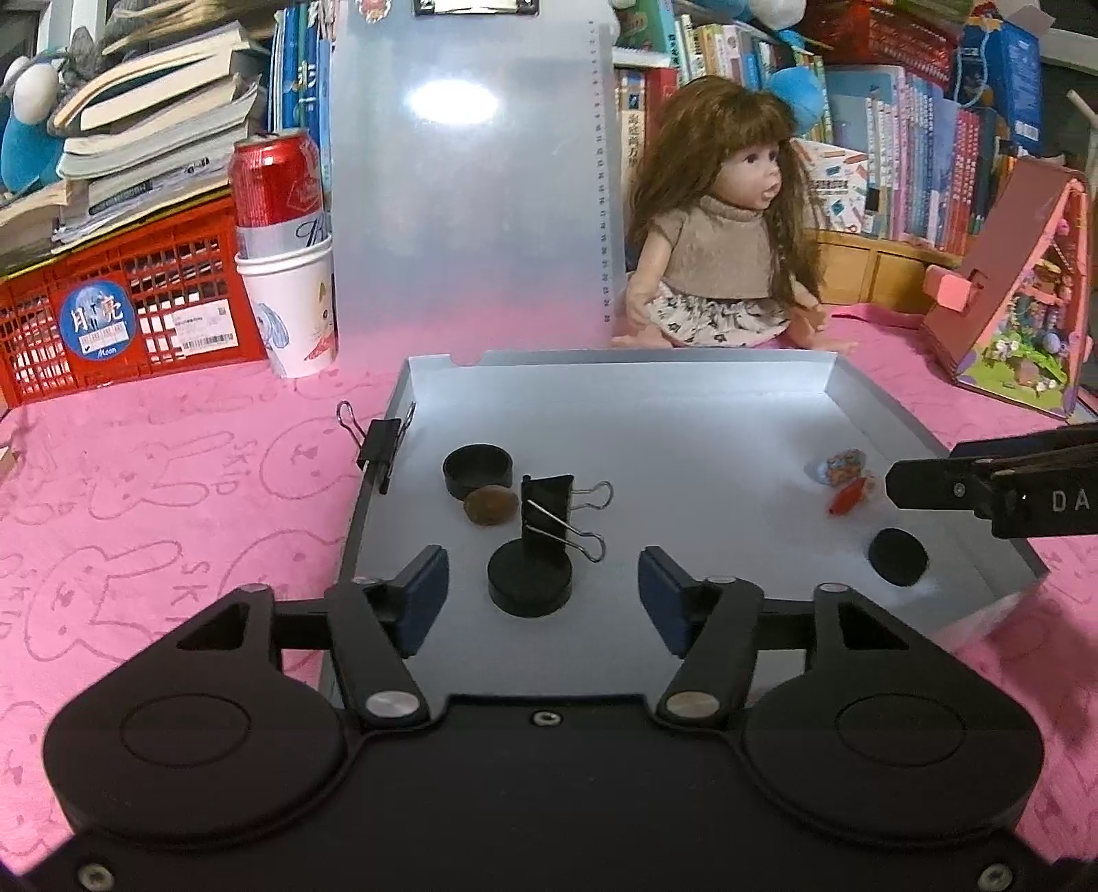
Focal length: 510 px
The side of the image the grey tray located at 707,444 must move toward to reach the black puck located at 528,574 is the left.
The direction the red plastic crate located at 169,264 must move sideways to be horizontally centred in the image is right.
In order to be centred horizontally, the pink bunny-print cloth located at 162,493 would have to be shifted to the right.
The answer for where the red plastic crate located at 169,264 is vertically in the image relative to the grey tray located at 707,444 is up.
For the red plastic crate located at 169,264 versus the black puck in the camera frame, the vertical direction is up.
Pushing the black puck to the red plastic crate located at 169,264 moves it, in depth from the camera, farther
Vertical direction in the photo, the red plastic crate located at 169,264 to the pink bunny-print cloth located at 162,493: down.
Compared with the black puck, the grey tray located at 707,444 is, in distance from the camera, farther.
